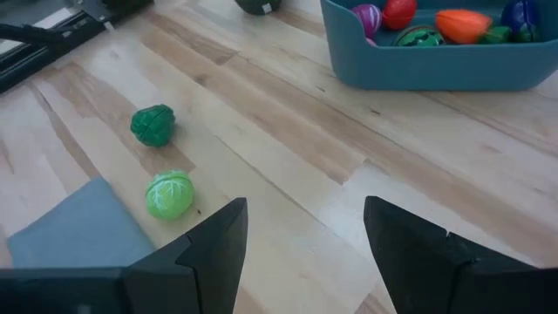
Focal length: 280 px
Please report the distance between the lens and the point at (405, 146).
30.8 cm.
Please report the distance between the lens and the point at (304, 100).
36.7 cm.
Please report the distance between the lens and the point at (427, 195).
27.6 cm.
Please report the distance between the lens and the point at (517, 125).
29.9 cm.
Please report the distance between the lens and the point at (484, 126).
30.5 cm.
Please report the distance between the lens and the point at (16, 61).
50.7 cm.
